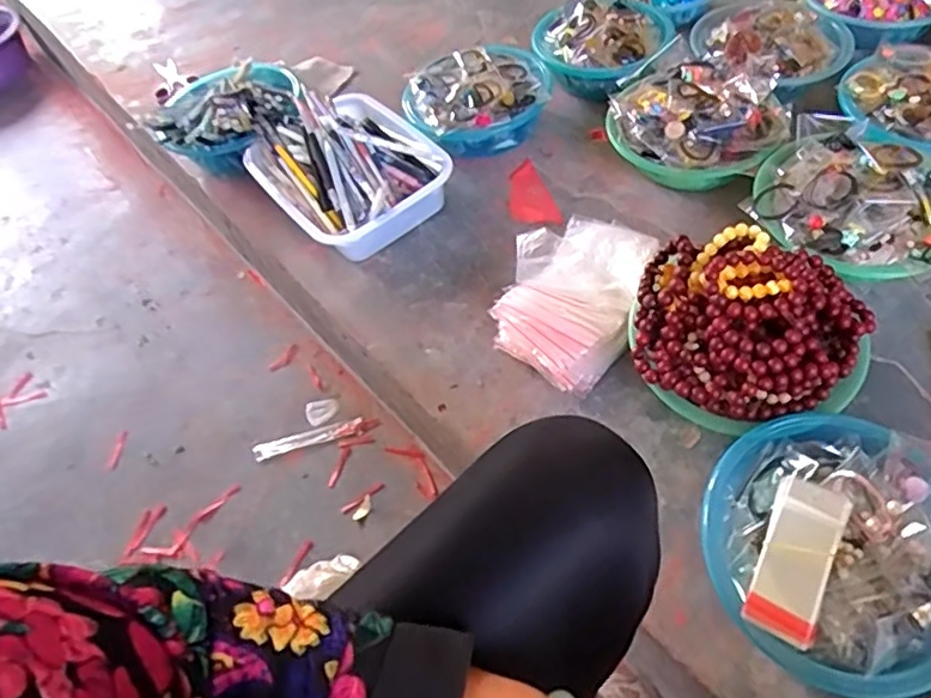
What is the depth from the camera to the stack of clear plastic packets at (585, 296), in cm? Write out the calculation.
Opposite edges: (618, 224), (559, 390)
True span parallel to the image plane ≈ 21.0 cm
Span in the image = √((618 − 559)² + (390 − 224)²) = 176 px
Focal length ≈ 690 px
Distance = focal length × true span ÷ span in the image = 690 × 21.0 ÷ 176 = 82.3 cm
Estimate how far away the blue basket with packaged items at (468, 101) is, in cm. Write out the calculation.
Opposite edges: (401, 96), (551, 96)
True span parallel to the image plane ≈ 22.7 cm
Span in the image = 551 − 401 = 150 px
Distance = focal length × true span ÷ span in the image = 690 × 22.7 ÷ 150 = 104.4 cm
